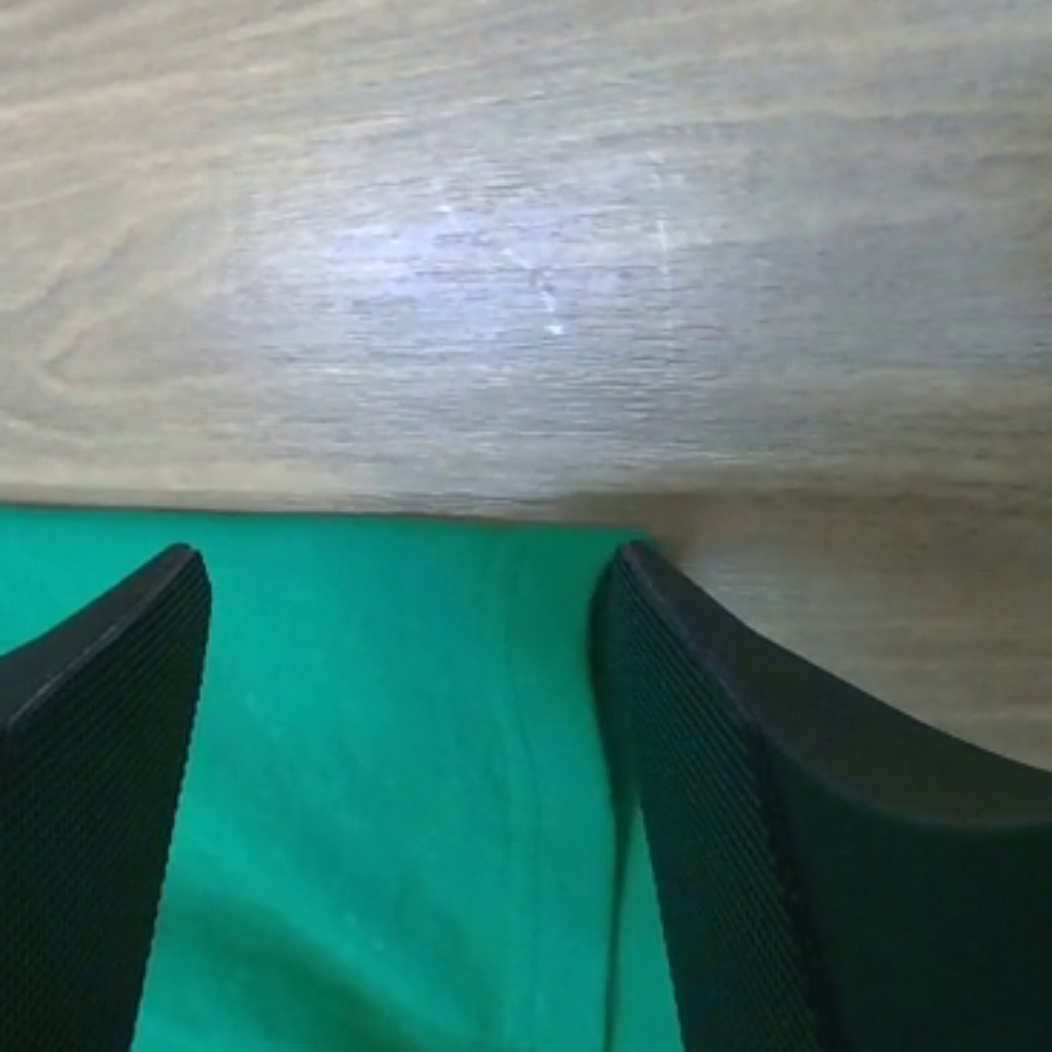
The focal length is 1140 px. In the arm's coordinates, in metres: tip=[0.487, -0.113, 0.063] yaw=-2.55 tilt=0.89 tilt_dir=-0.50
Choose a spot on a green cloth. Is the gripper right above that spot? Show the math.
Green cloth: at (387, 916)
Spot straight below the gripper: (543, 512)
Gap right in the picture: about -0.034 m
Gap up in the picture: about -0.081 m
Picture right, in the arm's axes = (cos(yaw), sin(yaw)) = (cos(-2.55), sin(-2.55)) = (-0.830, -0.558)
Picture up, in the arm's axes = (-sin(yaw), cos(yaw)) = (0.558, -0.830)
Move = gap right * picture right + gap up * picture up = -0.034 * (-0.830, -0.558) + (-0.081) * (0.558, -0.830) = (-0.017, 0.086) m
Goal = tip + move = (0.487, -0.113) + (-0.017, 0.086) = (0.470, -0.027) m
Length of the move = sqrt((-0.017)^2 + 0.086^2) = 0.088 m
Lined up (within 0.02 m)? 0.088 >= 0.02, so no
